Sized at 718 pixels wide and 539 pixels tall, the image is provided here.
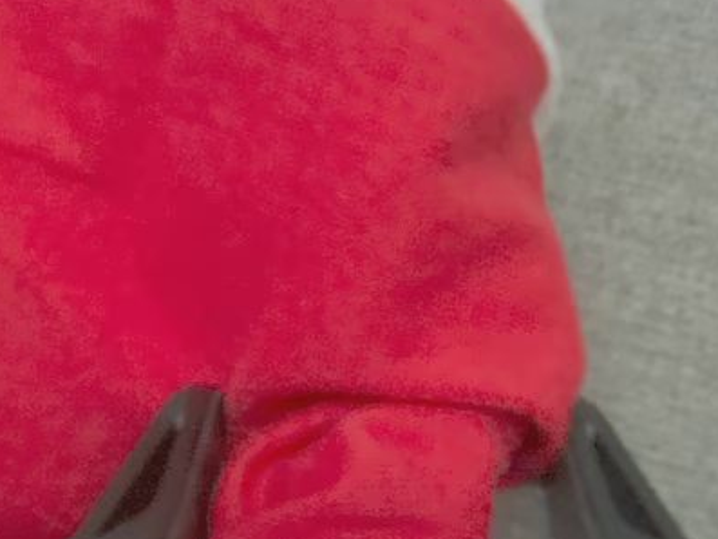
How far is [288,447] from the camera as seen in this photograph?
90 mm

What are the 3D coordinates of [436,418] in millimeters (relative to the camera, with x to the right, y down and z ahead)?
(8, 15, 89)

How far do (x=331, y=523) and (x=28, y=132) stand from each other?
0.210 feet

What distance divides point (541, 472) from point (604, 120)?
0.204 ft

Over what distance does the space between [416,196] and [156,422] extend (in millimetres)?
37

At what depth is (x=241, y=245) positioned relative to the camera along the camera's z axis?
0.101 m

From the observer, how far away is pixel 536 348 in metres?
0.094

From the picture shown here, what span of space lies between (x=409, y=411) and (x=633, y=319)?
0.121 feet

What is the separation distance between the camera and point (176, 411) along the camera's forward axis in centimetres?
9.5

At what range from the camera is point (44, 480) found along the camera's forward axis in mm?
93

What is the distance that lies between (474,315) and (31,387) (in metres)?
0.049

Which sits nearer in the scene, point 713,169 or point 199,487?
point 199,487

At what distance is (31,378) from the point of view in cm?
9.9

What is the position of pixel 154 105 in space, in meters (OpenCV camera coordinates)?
(-0.024, -0.019, 0.108)

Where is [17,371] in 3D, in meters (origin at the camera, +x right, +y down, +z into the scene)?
(-0.038, 0.011, 0.099)

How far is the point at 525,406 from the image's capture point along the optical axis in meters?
0.090

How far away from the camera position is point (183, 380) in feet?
0.333

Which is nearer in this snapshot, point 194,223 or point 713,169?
point 194,223

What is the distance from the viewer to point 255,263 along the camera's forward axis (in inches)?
3.94

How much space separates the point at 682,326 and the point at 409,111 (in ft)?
0.145
